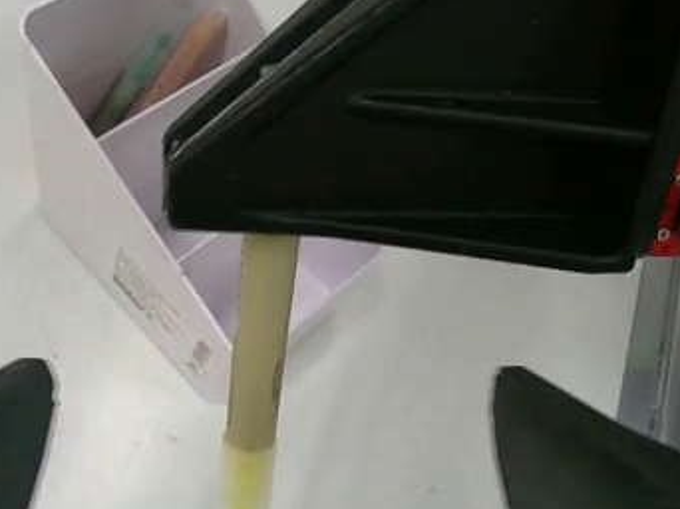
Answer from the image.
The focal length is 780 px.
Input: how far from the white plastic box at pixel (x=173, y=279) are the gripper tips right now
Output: Close to 16.7 centimetres.
